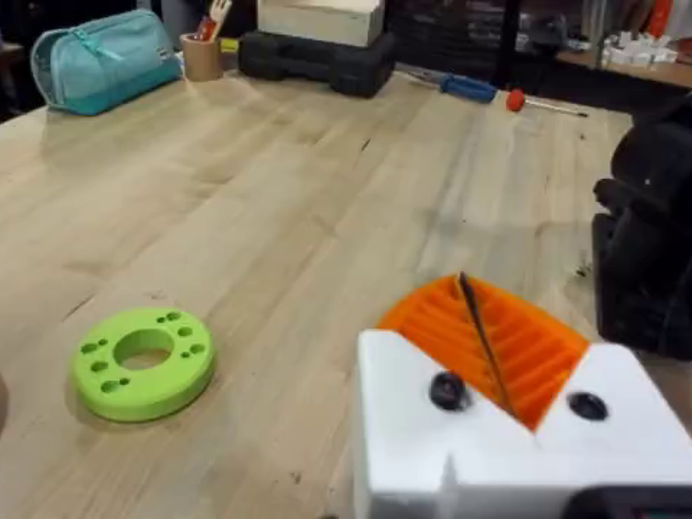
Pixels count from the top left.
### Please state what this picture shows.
The picture shows a light wooden table with a green ring-shaped part on it, a white and orange gripper in the foreground, and assorted tools and containers towards the back.

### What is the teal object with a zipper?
It is a fabric pouch.

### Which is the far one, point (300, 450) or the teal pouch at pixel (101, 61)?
The teal pouch at pixel (101, 61).

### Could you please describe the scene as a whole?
A wooden work table fills most of the view, with a bright green disc with a central hole lying on the left and a white gripper with a ribbed orange finger at the lower right. Along the far edge are a teal pouch, a small holder with utensils, a black case beneath a pale box, and tools with blue and red handles. A dark object stands at the right edge, and the background beyond the table is dim and cluttered.

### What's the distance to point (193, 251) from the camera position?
Approx. 45.8 centimetres.

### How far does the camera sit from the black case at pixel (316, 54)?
Approx. 82.0 centimetres.

